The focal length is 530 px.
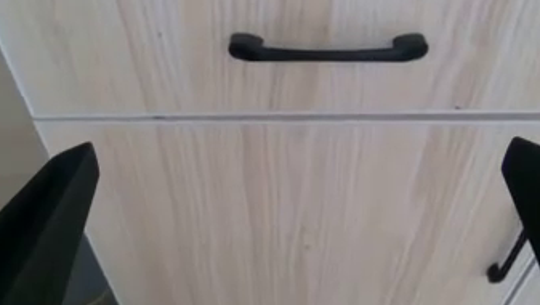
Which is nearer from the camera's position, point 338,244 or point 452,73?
point 452,73

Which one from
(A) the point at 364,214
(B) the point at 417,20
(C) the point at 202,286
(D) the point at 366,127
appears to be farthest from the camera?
(C) the point at 202,286

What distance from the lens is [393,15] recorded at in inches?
13.72

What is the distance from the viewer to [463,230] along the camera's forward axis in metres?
0.507

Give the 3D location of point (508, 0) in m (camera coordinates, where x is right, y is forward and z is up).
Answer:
(0.155, 0.343, 0.098)

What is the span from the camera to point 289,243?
526 mm

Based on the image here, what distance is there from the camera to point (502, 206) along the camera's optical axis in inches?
18.96

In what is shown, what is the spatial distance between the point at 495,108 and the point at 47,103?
35.1 cm

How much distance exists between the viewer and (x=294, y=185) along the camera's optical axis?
0.474 m

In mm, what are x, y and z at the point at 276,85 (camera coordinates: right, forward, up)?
(5, 393, 49)

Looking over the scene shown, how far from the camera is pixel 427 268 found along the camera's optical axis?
550mm

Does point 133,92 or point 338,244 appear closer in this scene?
point 133,92

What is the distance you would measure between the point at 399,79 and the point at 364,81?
0.026 meters

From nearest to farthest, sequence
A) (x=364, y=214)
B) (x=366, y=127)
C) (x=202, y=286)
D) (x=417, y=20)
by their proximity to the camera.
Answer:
1. (x=417, y=20)
2. (x=366, y=127)
3. (x=364, y=214)
4. (x=202, y=286)

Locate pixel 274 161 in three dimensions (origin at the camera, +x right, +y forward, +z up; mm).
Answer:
(4, 454, -9)

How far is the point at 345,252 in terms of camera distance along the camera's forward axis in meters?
0.536

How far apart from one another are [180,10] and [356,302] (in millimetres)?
403

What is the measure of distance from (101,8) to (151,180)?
0.581 feet

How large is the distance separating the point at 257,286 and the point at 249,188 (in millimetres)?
154

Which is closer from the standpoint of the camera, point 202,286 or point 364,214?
point 364,214

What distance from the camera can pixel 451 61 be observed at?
14.97 inches

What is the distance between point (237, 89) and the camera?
1.296 feet

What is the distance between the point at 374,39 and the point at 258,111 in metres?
0.105
